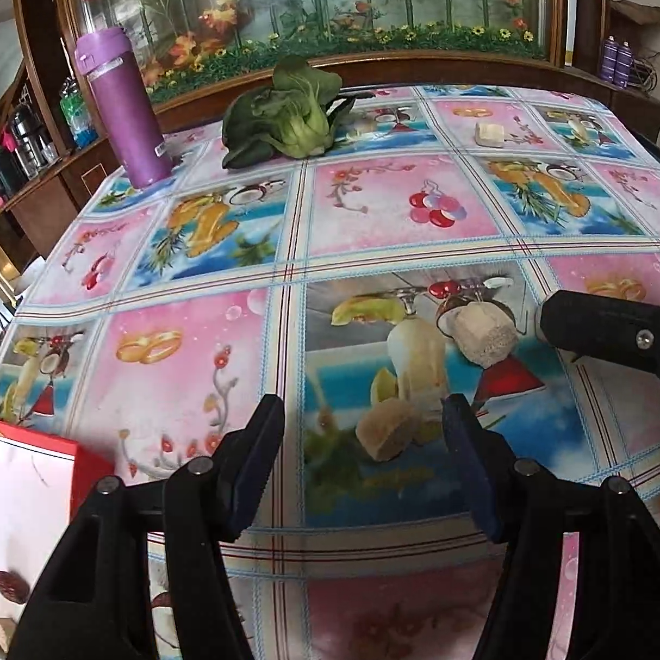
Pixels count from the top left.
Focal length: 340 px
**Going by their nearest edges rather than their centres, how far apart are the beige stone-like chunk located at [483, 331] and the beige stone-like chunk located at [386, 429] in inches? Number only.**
1.1

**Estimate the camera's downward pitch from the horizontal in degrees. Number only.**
53

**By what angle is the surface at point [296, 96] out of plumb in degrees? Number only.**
30

